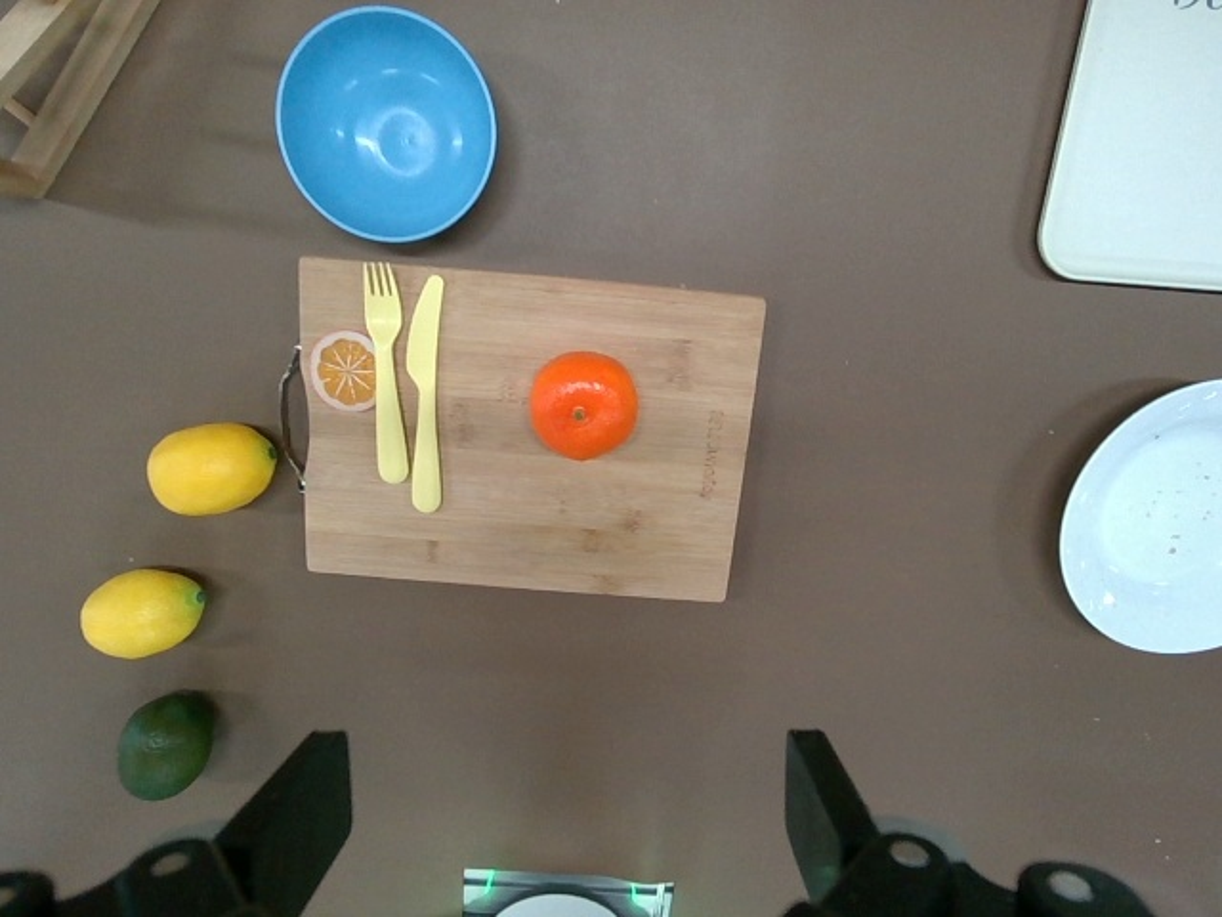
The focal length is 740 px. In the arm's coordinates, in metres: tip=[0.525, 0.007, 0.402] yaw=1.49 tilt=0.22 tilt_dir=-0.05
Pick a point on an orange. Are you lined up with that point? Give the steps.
Orange: at (583, 405)
Where the gripper would land: (595, 407)
Offset right in the image ~ -0.008 m
Offset up in the image ~ 0.000 m
Image right, in the arm's axes = (cos(yaw), sin(yaw)) = (cos(1.49), sin(1.49)) = (0.081, 0.997)
Image up, in the arm's axes = (-sin(yaw), cos(yaw)) = (-0.997, 0.081)
Move = offset right * image right + offset up * image up = -0.008 * (0.081, 0.997) + 0.000 * (-0.997, 0.081) = (-0.001, -0.008) m
Target = tip + move = (0.525, 0.007) + (-0.001, -0.008) = (0.524, -0.001) m
Length of the move = sqrt((-0.001)**2 + (-0.008)**2) = 0.008 m
Lined up (within 0.02 m)? 0.008 < 0.02, so yes
